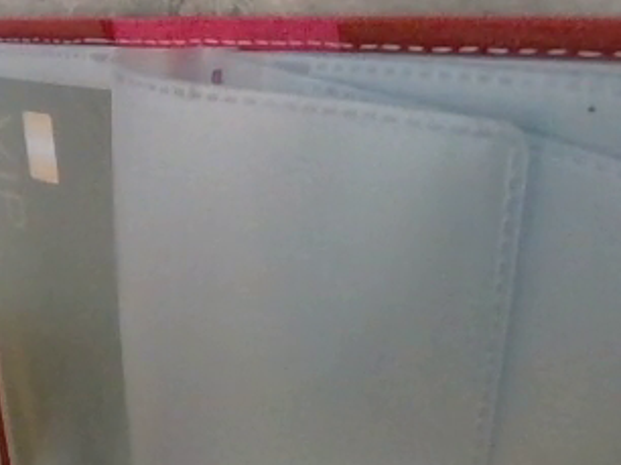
The loose translucent sleeve at (321, 374) sits 9.9 centimeters from the camera.
The depth gap between pixel (494, 283) and the farther pixel (224, 394) is 3.4 centimeters.
Pixel (226, 279) is at a depth of 10.8 centimeters.
The range from the camera to pixel (222, 319) is 11.1 centimeters.
From where the picture was taken, pixel (571, 49) is about 7.4 centimeters away.
From where the picture was taken, pixel (305, 179) is about 9.4 centimeters away.
The distance between the camera and pixel (63, 181) comes out to 13.5 centimeters.
